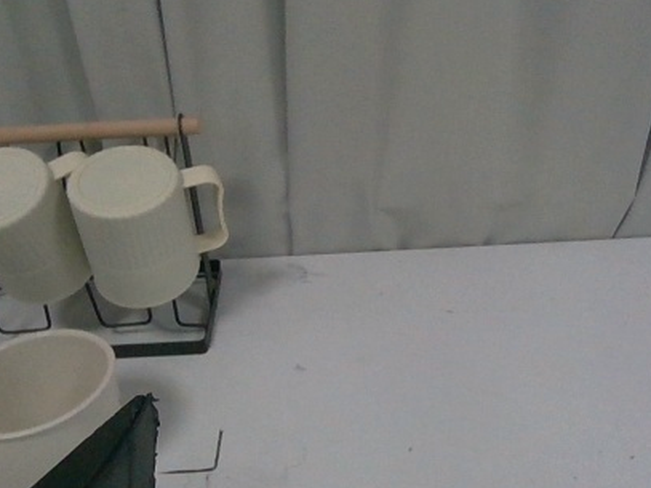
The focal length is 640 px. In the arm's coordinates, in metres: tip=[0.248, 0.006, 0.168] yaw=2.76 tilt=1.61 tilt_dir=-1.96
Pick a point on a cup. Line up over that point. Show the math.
Cup: at (27, 391)
Going straight down, the gripper lands: below the picture
Gap right in the picture ~ -0.218 m
Gap up in the picture ~ 0.247 m
Picture right, in the arm's axes = (cos(yaw), sin(yaw)) = (cos(2.76), sin(2.76)) = (-0.928, 0.372)
Picture up, in the arm's axes = (-sin(yaw), cos(yaw)) = (-0.372, -0.928)
Move = gap right * picture right + gap up * picture up = -0.218 * (-0.928, 0.372) + 0.247 * (-0.372, -0.928) = (0.110, -0.310) m
New position = tip + move = (0.248, 0.006) + (0.110, -0.310) = (0.358, -0.304) m
Length of the move = sqrt(0.110**2 + (-0.310)**2) = 0.329 m
Already lined up (within 0.02 m)? 0.329 >= 0.02, so no
